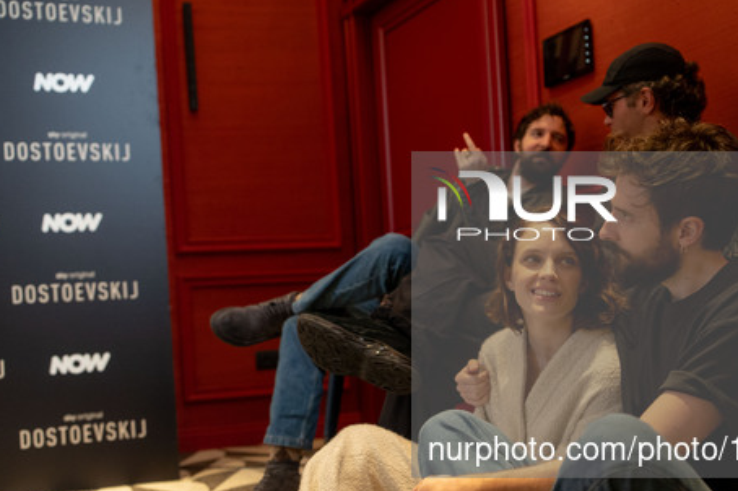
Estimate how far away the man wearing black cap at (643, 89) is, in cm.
192.6
